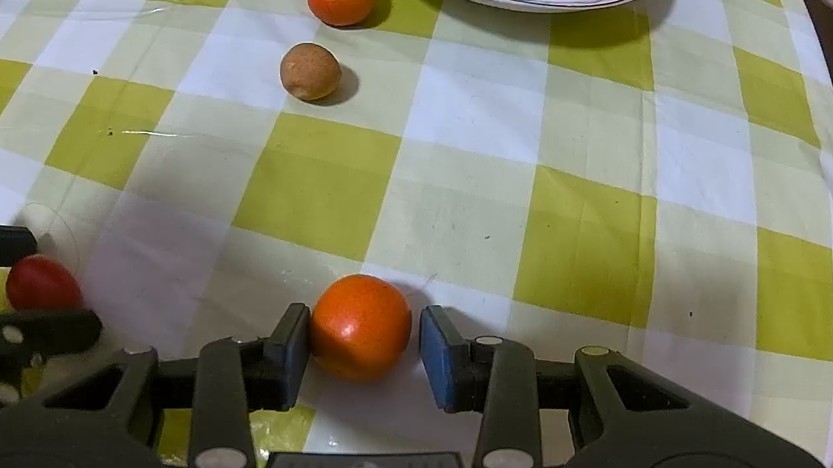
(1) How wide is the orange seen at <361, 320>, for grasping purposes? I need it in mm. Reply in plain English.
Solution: To grasp the orange seen at <361, 320>, the gripper must open about 29 mm.
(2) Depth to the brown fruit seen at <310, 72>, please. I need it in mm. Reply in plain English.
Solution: The brown fruit seen at <310, 72> lies at roughly 198 mm from the camera.
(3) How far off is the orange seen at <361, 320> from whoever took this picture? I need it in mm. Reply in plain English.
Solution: The depth of the orange seen at <361, 320> is 133 mm.
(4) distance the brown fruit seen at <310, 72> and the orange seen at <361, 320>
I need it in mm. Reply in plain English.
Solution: The Euclidean distance from the brown fruit seen at <310, 72> to the orange seen at <361, 320> measures 110 mm.
